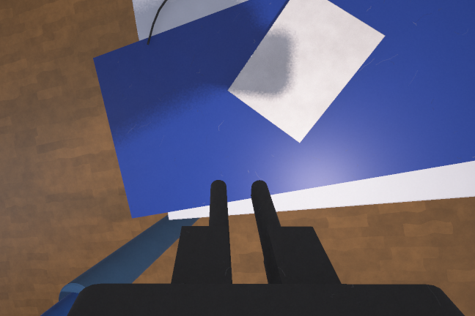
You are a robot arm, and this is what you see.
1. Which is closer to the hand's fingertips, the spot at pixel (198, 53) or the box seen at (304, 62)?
the box seen at (304, 62)
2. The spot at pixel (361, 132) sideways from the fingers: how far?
right: 19.8 centimetres
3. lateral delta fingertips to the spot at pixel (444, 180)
right: 30.2 centimetres
